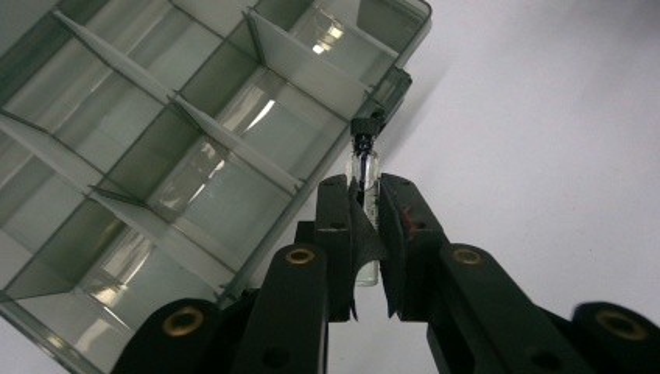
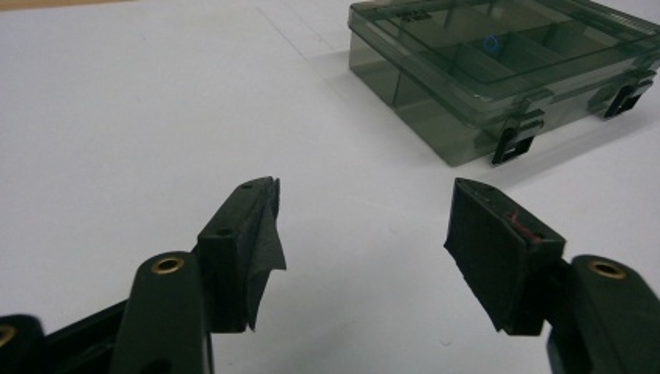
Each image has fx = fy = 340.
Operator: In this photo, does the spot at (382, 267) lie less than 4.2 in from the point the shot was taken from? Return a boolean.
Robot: false
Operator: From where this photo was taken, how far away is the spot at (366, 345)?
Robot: Roughly 5.1 in from the viewpoint.
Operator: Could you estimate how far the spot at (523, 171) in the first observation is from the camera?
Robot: Roughly 7.1 in.
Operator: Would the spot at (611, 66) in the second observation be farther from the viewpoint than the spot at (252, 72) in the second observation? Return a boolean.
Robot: false
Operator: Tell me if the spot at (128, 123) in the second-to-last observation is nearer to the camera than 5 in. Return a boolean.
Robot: false
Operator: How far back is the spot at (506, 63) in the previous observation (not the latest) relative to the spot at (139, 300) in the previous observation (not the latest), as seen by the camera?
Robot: By about 1.4 in.
